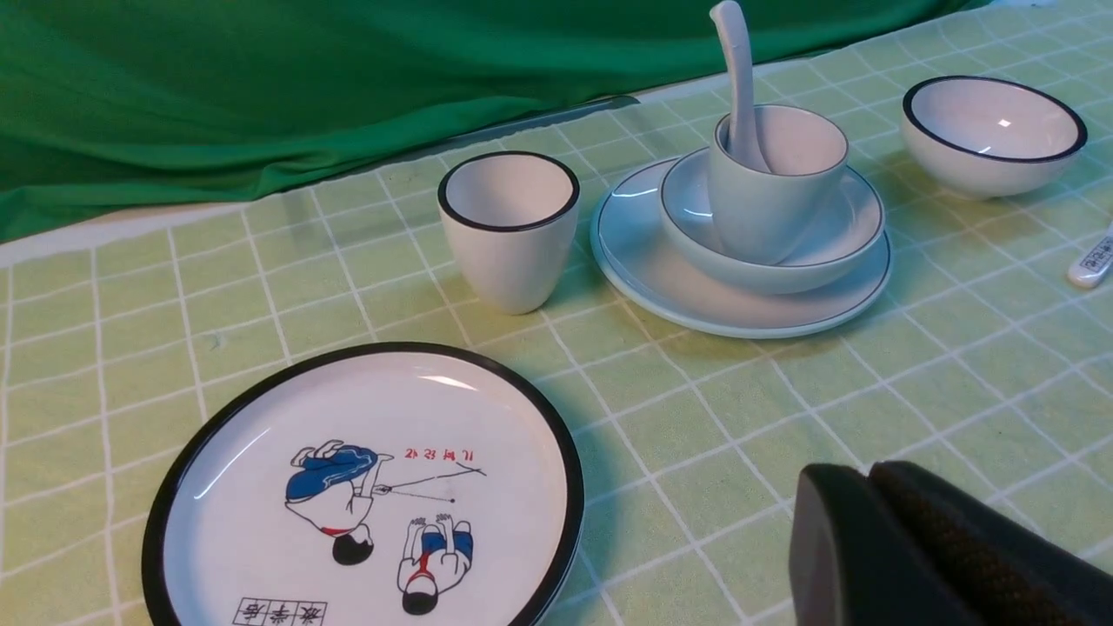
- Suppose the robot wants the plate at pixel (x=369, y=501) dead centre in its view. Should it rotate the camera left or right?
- Left
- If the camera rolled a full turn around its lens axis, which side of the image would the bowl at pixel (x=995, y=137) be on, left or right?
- Right
